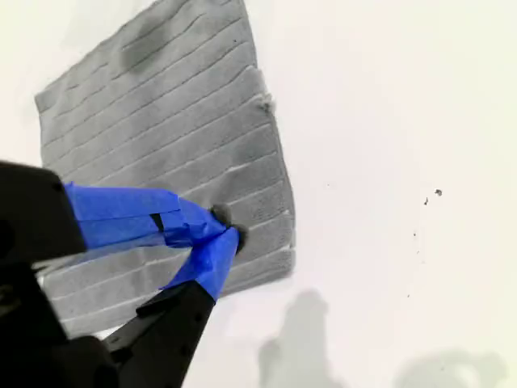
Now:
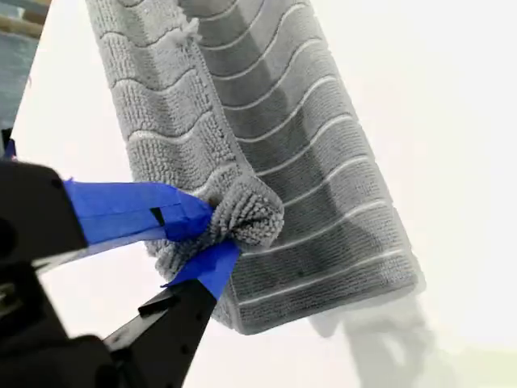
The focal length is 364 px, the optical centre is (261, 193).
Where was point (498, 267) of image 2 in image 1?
[273, 290]
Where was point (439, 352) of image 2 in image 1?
[225, 337]
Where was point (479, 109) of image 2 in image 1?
[296, 192]
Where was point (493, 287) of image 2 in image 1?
[267, 302]
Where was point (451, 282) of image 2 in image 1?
[247, 293]
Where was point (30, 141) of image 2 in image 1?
out of view
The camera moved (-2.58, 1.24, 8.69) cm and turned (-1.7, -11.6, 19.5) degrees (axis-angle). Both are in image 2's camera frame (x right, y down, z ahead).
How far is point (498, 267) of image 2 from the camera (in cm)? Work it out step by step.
Match in image 1: (273, 290)
Lens distortion: small
Without the rotation = (273, 290) rotated by (1.7, 11.6, -19.5) degrees = (378, 259)
Disparity in x = 378 − 498 = -120 px
Pixels from centre = 378 − 261 = 117 px
Depth = (focal length × move right − pixels from centre × move ahead) / disparity = (364 × (-2.58) − 117 × 8.69) / (-120) = (-939.12 − 1016.73) / (-120) = -1955.85 / (-120) = 16.3 cm
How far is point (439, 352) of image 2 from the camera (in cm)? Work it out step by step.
Match in image 1: (225, 337)
Lens distortion: small
Without the rotation = (225, 337) rotated by (1.7, 11.6, -19.5) degrees = (346, 318)
Disparity in x = 346 − 439 = -93 px
Pixels from centre = 346 − 261 = 85 px
Depth = (focal length × move right − pixels from centre × move ahead) / disparity = (364 × (-2.58) − 85 × 8.69) / (-93) = (-939.12 − 738.65) / (-93) = -1677.77 / (-93) = 18.0 cm
